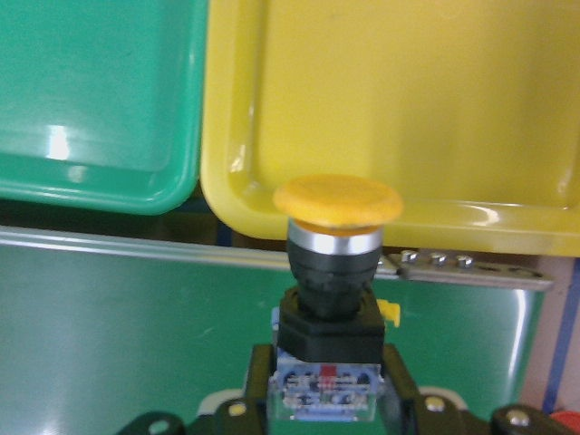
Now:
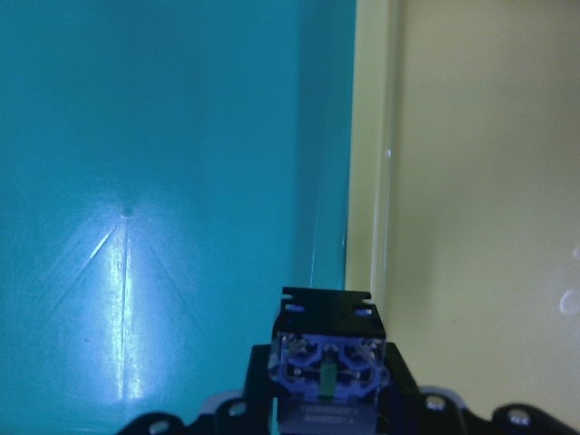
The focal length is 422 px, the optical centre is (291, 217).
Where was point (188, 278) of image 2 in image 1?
out of view
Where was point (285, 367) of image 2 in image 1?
moved
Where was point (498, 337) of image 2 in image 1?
[373, 39]
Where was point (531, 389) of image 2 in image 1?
[403, 98]
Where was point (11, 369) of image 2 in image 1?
out of view
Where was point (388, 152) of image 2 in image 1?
out of view
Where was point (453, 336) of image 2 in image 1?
[328, 35]
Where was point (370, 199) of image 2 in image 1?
out of view
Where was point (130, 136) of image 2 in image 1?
out of view
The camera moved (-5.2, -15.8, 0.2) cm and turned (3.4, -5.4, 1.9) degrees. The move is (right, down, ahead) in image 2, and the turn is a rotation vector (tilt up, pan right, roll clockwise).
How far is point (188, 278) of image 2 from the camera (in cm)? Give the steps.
In image 1: out of view, so can't triangulate
Depth ≈ 24.0 cm
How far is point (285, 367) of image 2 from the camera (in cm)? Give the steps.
In image 1: it moved, so can't triangulate
Depth ≈ 12.9 cm
